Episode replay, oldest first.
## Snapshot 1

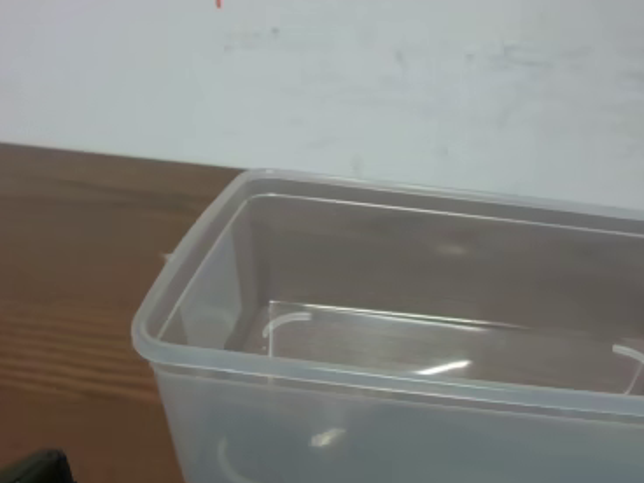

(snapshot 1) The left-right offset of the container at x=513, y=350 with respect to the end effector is 8.1 cm to the right.
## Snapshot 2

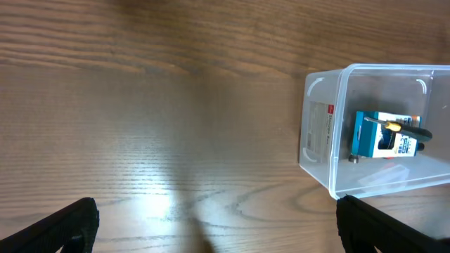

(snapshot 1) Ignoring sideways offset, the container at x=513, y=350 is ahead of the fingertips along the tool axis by 26.0 cm.
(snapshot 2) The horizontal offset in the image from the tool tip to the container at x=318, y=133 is 13.7 cm to the right.
